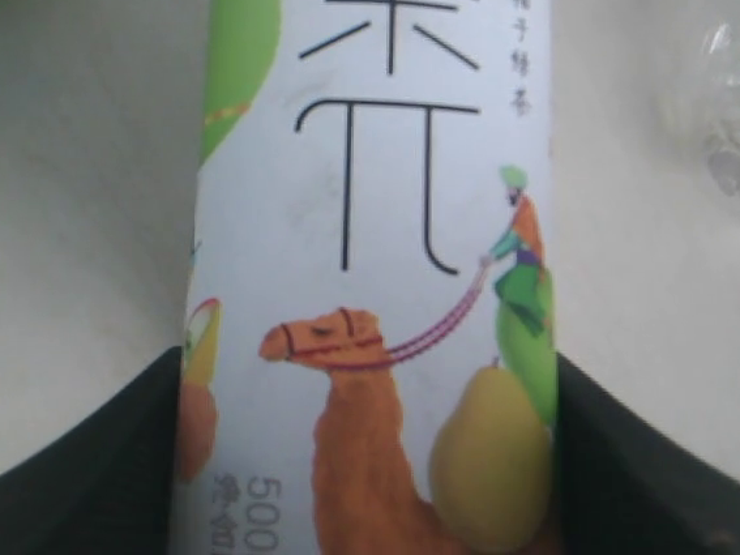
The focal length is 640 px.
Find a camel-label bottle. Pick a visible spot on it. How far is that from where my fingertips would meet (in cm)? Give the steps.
Where the fingertips would meet: pixel (367, 396), depth ≈ 12.0 cm
Camel-label bottle: pixel (368, 408), depth ≈ 8.1 cm
Forward = object depth - fingertip depth = 8.1 - 12.0 = -3.9 cm
Right of the fingertips ≈ 0.0 cm
Down from the fingertips ≈ -1.0 cm
Total distance = √(forward² + right² + down²) = √((-3.9)² + 0.0² + (-1.0)²) = 4.0 cm
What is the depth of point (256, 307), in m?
0.085
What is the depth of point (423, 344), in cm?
8.4
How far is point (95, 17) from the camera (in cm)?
15.5
